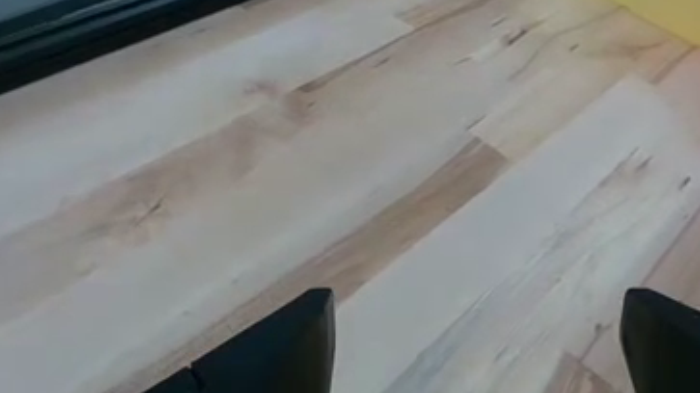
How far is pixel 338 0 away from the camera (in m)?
0.47

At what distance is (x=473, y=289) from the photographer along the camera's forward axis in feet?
1.00

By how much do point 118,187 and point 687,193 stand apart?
32.4cm

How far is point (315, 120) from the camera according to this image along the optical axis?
0.38 metres

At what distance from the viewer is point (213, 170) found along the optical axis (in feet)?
1.14

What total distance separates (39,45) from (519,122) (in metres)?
0.29

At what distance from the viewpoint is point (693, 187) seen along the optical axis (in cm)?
36.4

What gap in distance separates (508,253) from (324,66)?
178 mm

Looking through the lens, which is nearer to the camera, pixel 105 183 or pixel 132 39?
pixel 105 183

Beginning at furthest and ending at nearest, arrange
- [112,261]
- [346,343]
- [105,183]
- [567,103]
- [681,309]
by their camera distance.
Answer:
[567,103] → [105,183] → [112,261] → [346,343] → [681,309]

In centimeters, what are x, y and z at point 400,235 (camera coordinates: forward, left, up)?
(32.5, -2.7, -2.1)

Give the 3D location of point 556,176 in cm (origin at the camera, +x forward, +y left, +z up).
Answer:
(36.3, -12.4, 1.2)

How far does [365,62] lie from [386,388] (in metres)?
0.23

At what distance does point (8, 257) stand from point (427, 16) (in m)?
0.31

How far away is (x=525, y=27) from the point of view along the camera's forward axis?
0.47 m

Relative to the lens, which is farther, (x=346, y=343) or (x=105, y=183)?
(x=105, y=183)

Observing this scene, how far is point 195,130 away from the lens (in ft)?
1.20

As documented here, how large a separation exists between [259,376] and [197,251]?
246mm

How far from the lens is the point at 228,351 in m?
0.08

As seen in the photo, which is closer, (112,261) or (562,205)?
(112,261)

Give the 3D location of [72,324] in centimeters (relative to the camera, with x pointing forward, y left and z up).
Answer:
(28.1, 11.8, -5.5)

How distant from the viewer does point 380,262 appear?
0.31 meters

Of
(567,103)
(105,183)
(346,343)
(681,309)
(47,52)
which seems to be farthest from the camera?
(567,103)
